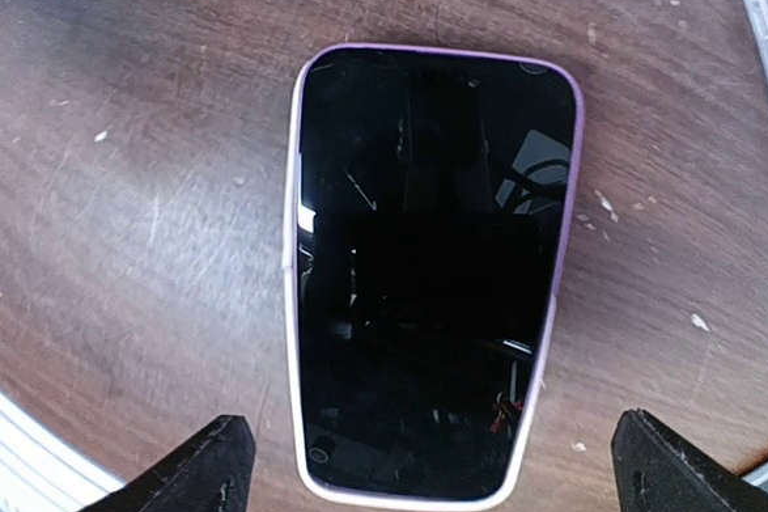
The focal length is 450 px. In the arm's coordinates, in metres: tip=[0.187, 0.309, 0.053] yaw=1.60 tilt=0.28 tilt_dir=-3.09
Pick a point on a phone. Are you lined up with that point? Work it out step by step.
Phone: pixel (435, 157)
Going straight down, the gripper lands at: (432, 381)
Error right in the picture ≈ 0.001 m
Error up in the picture ≈ 0.064 m
Picture right, in the arm's axes = (cos(yaw), sin(yaw)) = (cos(1.60), sin(1.60)) = (-0.029, 1.000)
Picture up, in the arm's axes = (-sin(yaw), cos(yaw)) = (-1.000, -0.029)
Move = error right × picture right + error up × picture up = 0.001 × (-0.029, 1.000) + 0.064 × (-1.000, -0.029) = (-0.064, -0.001) m
Goal = tip + move = (0.187, 0.309) + (-0.064, -0.001) = (0.123, 0.308) m
Distance to move = √((-0.064)² + (-0.001)²) = 0.064 m
Lined up (within 0.02 m)? 0.064 ≥ 0.02, so no
